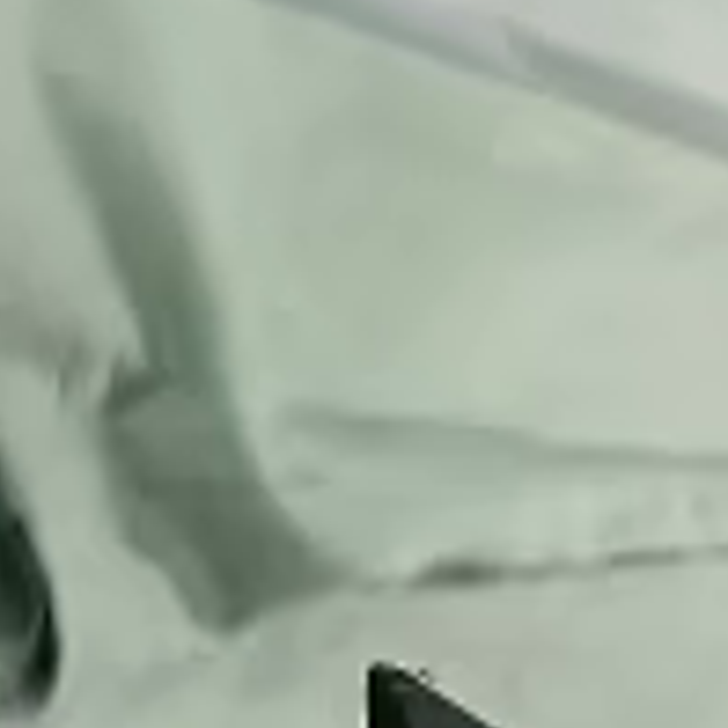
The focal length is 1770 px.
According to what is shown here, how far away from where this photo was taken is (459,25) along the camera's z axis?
280mm

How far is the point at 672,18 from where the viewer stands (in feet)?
1.065

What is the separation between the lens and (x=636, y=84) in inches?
12.57

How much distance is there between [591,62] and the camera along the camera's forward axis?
0.308 metres

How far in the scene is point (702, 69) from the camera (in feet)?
1.097

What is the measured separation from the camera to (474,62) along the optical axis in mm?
285

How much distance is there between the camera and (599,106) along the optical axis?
1.022ft
